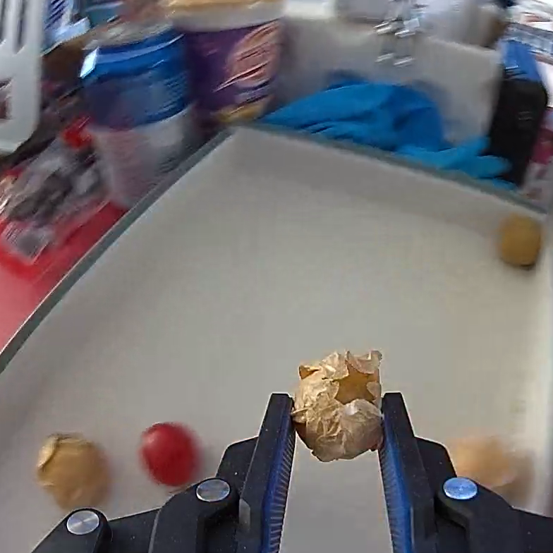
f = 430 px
Input: As the image shows it, is the papery husked fruit at (338,407) left or right of the grey tray at (232,269)?
Output: right
Input: Does sliding the grey tray at (232,269) across to the papery husked fruit at (338,407) bring it closer to the camera or take it farther from the camera?
Output: closer
Input: Does the papery husked fruit at (338,407) come in wider than 11 mm? True or false?
Output: true
Input: In the camera image, is the papery husked fruit at (338,407) up or down from the grey tray at (232,269)?
Output: down
